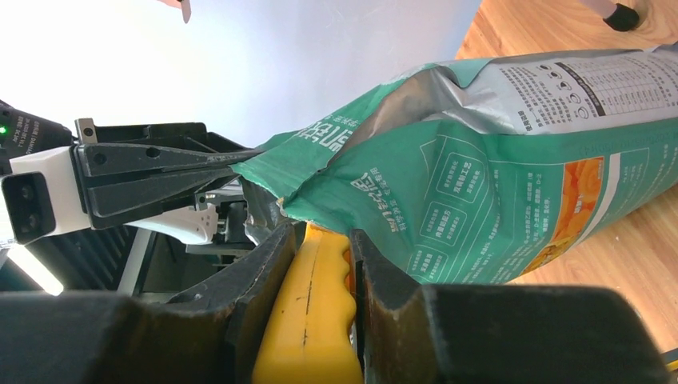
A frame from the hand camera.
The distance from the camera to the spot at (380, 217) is 20 cm.
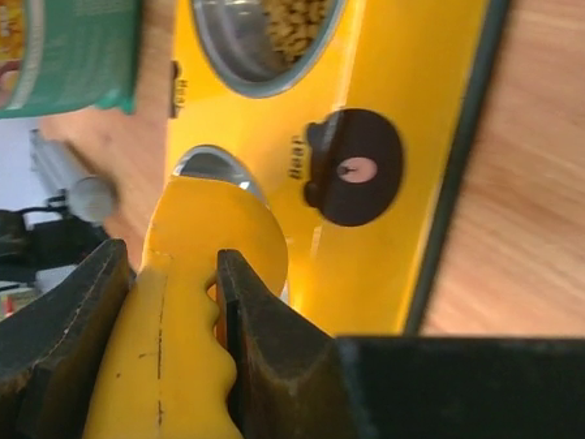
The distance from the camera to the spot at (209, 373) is 9 cm.
